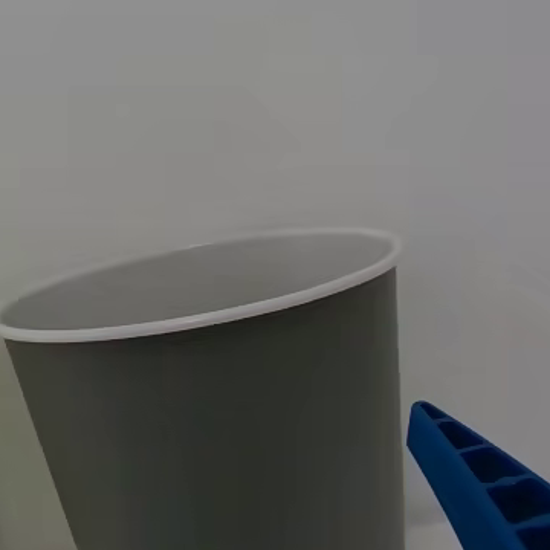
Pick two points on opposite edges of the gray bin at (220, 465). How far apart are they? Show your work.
Real span: about 16.5 cm
Edge pixels: (56, 491), (402, 482)
Span in pixels = sqrt((402 - 56)^2 + (491 - 482)^2) = 346 px
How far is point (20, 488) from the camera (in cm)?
46.0
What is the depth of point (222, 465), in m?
0.23
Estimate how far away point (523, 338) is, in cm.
41.4
